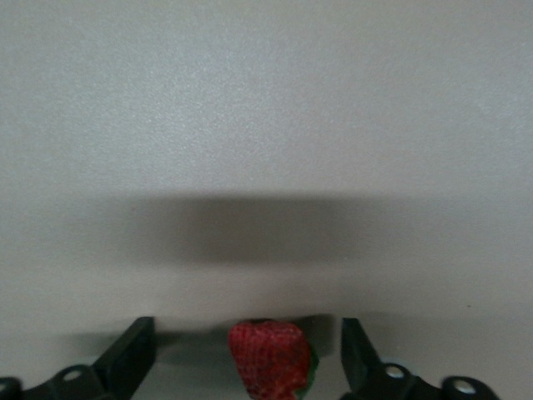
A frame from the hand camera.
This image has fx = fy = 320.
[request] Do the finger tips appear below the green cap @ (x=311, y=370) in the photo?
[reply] no
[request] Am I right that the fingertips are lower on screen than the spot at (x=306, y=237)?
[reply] yes
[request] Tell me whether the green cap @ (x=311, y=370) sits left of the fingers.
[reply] no
